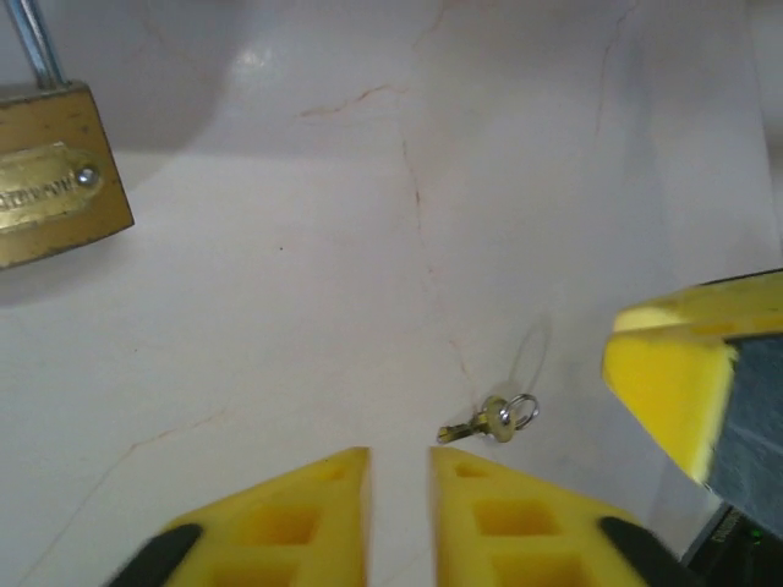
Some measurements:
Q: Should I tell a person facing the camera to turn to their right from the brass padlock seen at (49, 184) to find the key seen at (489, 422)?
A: No.
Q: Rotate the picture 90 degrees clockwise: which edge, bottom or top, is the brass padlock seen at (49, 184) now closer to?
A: Top.
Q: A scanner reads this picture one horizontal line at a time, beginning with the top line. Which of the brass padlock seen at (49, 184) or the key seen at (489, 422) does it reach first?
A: The brass padlock.
